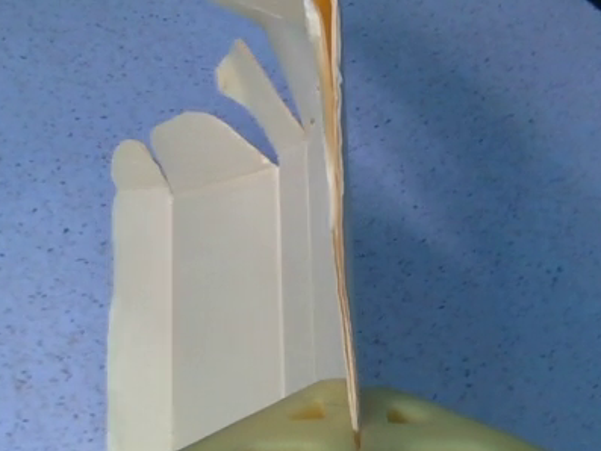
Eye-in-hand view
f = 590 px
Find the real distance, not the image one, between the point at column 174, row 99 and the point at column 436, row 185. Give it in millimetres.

212 mm.

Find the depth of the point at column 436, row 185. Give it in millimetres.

435 mm.

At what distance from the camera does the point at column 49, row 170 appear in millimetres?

428 mm.

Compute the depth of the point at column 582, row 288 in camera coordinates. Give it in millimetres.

397 mm.

